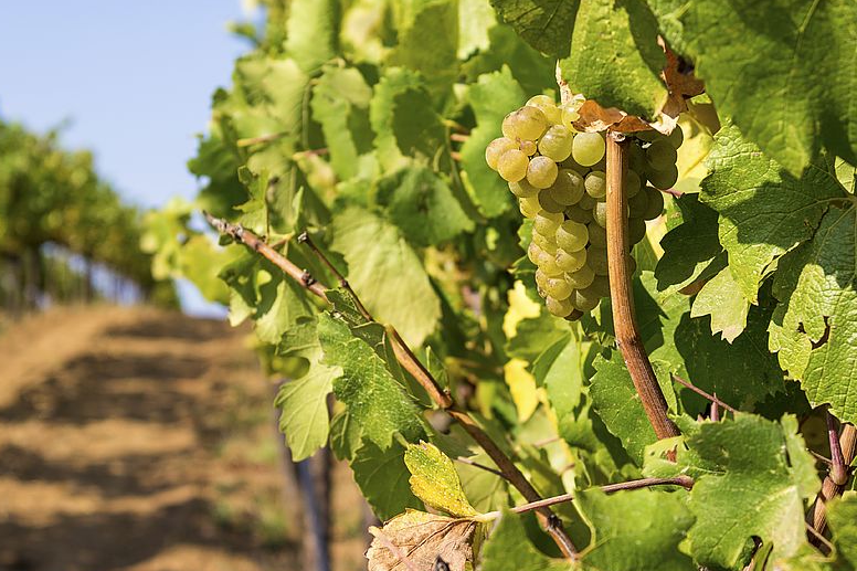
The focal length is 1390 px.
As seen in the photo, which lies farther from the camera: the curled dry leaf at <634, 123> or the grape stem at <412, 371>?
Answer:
The grape stem
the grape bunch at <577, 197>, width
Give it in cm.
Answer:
About 10.0 centimetres
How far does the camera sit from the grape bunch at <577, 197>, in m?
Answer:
About 0.875 metres
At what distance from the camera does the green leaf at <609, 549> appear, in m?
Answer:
About 0.806 metres
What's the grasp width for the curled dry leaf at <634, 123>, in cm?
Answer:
About 5.6 centimetres
